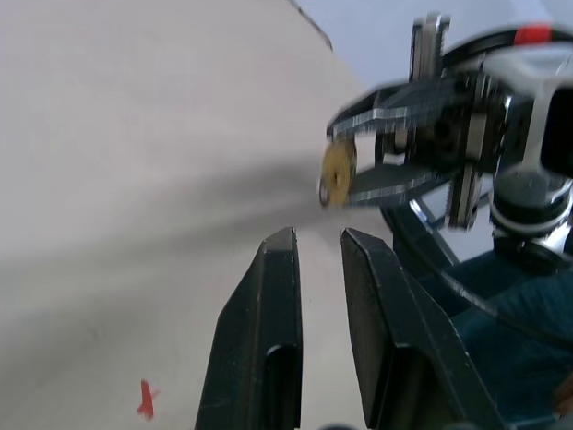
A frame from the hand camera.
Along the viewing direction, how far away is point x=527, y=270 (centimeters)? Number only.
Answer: 35.9
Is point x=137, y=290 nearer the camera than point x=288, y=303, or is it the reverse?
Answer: point x=288, y=303
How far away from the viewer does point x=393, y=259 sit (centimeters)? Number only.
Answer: 7.8
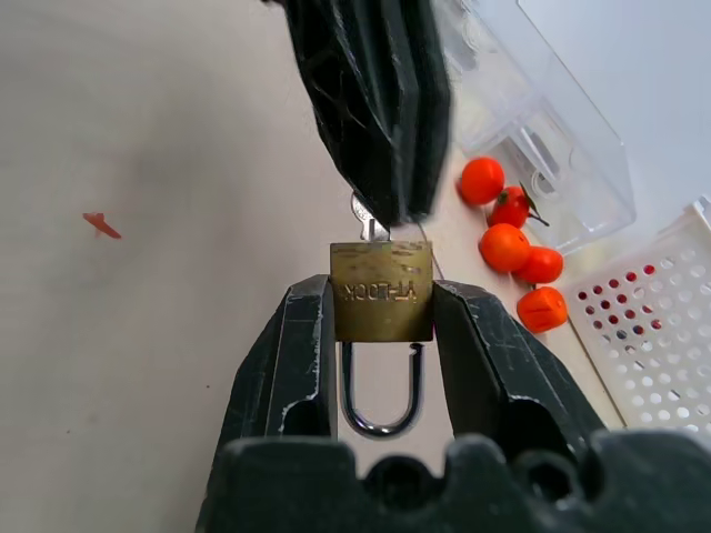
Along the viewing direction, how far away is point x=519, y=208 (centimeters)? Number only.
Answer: 37.8
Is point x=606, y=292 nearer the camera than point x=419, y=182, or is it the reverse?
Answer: point x=419, y=182
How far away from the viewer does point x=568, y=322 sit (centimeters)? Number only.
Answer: 41.1
